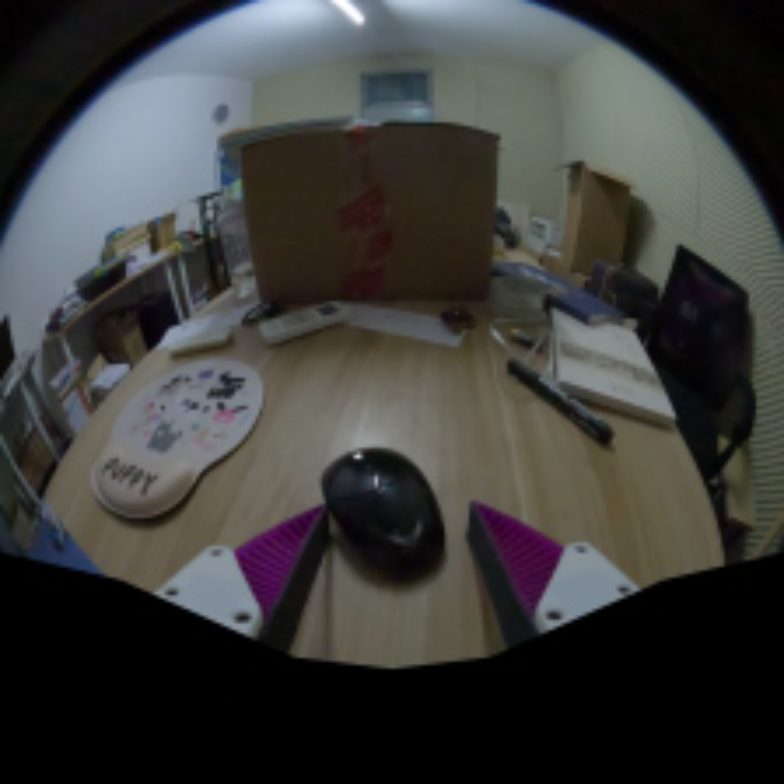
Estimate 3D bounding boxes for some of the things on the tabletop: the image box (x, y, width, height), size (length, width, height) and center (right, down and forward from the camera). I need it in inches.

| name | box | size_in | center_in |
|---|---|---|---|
| black computer mouse | [322, 448, 122, 130] | [3.2, 2.3, 1.6] | [-0.2, 3.0, 7.1] |

